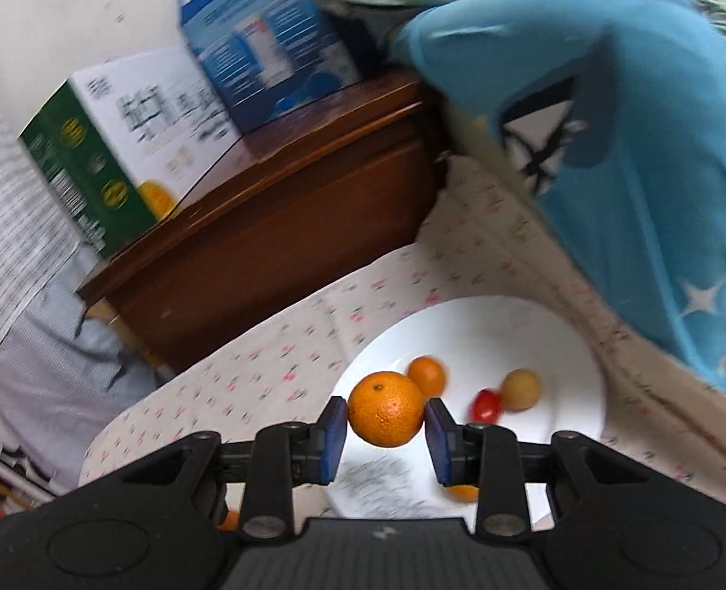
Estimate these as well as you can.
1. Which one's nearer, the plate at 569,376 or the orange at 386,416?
orange
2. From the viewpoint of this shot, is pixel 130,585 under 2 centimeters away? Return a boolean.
False
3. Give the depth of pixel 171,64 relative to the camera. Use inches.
18.8
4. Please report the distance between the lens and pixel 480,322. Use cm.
31.0
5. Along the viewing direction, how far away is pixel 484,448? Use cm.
8.4
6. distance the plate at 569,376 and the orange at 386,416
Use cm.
15.9
